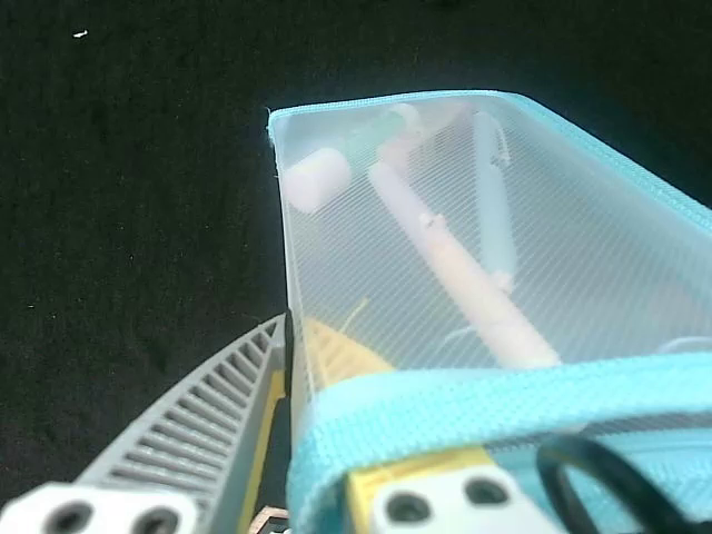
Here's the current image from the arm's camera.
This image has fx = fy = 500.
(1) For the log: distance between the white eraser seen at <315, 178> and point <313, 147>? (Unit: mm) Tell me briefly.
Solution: Around 20 mm, point to point.
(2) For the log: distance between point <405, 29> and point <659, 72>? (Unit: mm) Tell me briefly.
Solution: Around 141 mm, point to point.
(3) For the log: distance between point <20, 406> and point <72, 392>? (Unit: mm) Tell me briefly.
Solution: Around 31 mm, point to point.
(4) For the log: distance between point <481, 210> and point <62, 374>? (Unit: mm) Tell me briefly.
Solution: Around 242 mm, point to point.
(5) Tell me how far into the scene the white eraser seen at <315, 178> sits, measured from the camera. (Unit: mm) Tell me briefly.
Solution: About 258 mm.
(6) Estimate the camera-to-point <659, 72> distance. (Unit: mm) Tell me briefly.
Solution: About 277 mm.
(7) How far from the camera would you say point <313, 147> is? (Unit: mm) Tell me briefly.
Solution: I'd estimate 267 mm.
